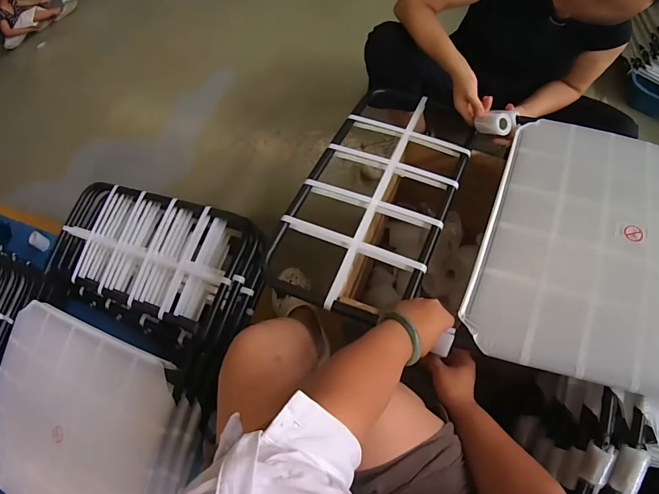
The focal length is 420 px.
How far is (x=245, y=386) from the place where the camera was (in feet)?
1.597

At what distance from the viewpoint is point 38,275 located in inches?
34.96

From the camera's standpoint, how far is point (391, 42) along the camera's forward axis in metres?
0.902

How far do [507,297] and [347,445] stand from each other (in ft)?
1.233

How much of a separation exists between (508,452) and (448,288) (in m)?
0.547

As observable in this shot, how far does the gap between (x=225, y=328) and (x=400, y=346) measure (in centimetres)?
47.4

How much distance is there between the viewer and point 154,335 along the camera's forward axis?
845 millimetres

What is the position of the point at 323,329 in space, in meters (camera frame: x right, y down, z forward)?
(-0.014, 0.193, 0.958)

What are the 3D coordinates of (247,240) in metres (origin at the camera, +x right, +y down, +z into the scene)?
(-0.175, -0.016, 0.874)

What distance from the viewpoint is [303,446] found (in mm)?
279

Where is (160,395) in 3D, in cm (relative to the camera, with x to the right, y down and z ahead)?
(-32.8, 26.5, 70.1)

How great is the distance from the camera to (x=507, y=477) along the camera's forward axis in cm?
37.7

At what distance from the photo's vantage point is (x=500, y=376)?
736 mm

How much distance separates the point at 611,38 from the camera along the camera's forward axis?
2.458ft

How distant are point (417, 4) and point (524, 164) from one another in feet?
1.412

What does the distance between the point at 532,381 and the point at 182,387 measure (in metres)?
0.668

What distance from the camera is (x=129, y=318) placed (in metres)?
0.867
